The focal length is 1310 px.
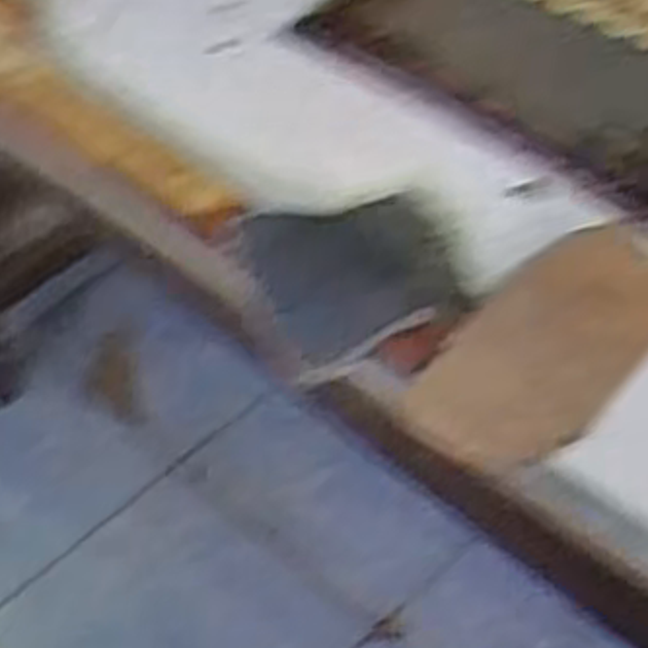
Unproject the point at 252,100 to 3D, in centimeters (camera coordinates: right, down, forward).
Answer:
(-6.9, -21.2, 127.5)

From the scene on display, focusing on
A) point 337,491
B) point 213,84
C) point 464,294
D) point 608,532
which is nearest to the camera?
point 608,532

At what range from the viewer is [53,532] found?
1979 millimetres

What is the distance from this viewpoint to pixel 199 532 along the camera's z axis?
1.869 meters

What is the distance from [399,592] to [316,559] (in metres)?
0.128

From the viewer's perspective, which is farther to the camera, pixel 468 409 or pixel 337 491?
pixel 337 491

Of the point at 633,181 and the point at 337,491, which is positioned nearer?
the point at 633,181

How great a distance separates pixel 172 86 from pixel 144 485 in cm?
84.6

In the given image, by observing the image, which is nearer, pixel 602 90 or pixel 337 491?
pixel 602 90

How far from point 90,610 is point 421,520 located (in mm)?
478

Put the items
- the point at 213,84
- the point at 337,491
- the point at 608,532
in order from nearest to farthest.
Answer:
the point at 608,532
the point at 213,84
the point at 337,491

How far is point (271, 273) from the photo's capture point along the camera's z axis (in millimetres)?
1096

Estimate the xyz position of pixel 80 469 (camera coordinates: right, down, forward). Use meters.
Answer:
(-0.381, 0.228, 2.040)

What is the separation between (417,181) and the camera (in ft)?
3.883

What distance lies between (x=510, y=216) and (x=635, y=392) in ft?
0.751

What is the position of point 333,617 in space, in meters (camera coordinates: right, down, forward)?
(0.013, 0.398, 1.754)

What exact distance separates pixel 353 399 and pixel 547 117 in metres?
0.396

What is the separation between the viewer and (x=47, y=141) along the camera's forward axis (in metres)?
1.177

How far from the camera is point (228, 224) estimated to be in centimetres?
112.1

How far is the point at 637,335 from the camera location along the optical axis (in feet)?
3.366

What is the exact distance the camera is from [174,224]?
1.104 meters

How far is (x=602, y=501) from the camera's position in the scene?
36.84 inches

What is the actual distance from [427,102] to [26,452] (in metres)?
1.044
